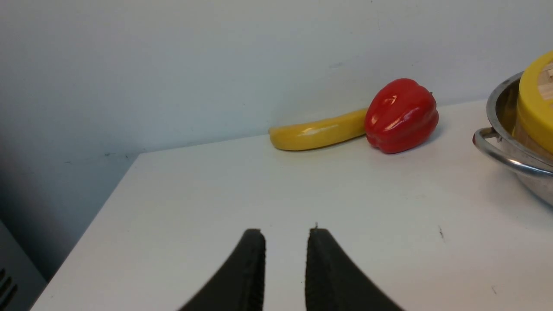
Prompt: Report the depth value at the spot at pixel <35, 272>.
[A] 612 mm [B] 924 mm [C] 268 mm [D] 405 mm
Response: A

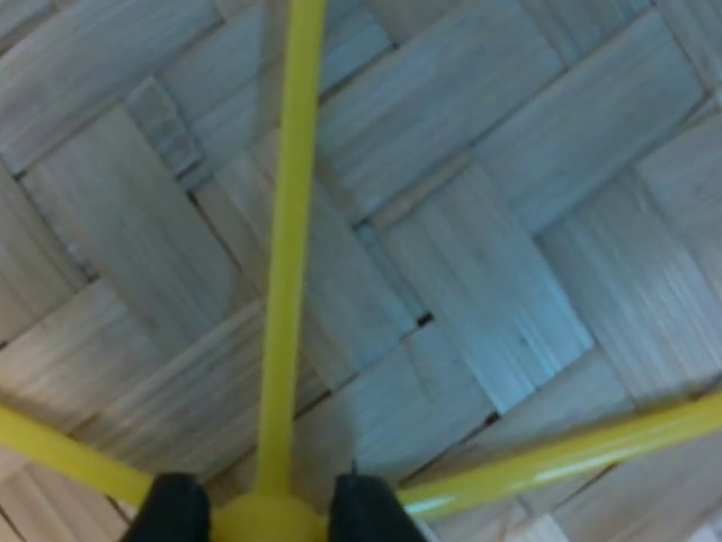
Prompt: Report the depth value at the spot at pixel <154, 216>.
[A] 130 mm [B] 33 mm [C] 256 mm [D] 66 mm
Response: A

